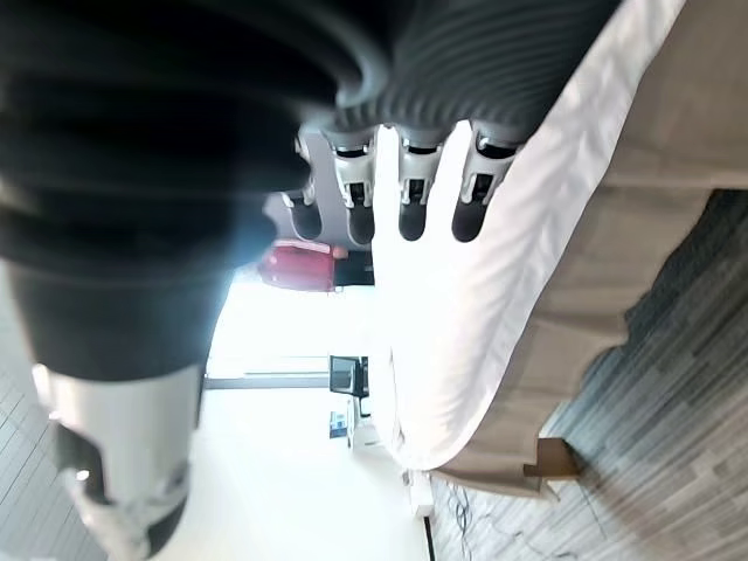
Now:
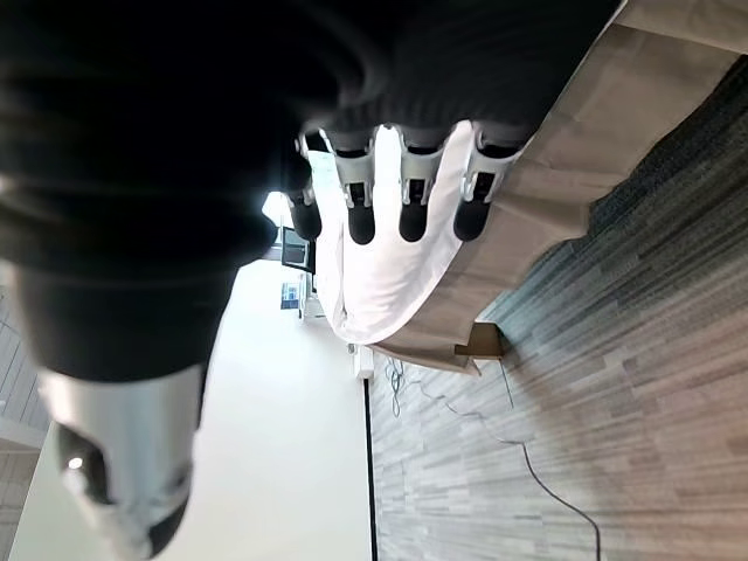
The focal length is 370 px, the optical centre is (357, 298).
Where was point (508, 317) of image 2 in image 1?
[575, 429]
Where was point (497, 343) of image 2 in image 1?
[569, 460]
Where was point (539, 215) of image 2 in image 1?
[578, 327]
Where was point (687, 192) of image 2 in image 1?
[718, 290]
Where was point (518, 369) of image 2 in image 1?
[600, 490]
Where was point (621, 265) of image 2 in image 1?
[677, 365]
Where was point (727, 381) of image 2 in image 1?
out of view
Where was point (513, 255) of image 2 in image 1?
[563, 365]
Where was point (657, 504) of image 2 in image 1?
out of view
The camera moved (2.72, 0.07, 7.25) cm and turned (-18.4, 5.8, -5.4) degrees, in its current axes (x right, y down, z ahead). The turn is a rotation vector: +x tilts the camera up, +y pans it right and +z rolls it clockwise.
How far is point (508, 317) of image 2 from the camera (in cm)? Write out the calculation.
Match in image 1: (575, 429)
Lens distortion: small
Without the rotation = (575, 429) rotated by (18.4, -5.8, 5.4) degrees = (509, 318)
Disparity in x = 509 - 508 = 1 px, too small to triangulate
Depth by eye: about 119.3 cm
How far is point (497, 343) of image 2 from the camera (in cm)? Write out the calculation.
Match in image 1: (569, 460)
Lens distortion: small
Without the rotation = (569, 460) rotated by (18.4, -5.8, 5.4) degrees = (498, 343)
Disparity in x = 498 - 497 = 1 px, too small to triangulate
Depth by eye: about 120.2 cm
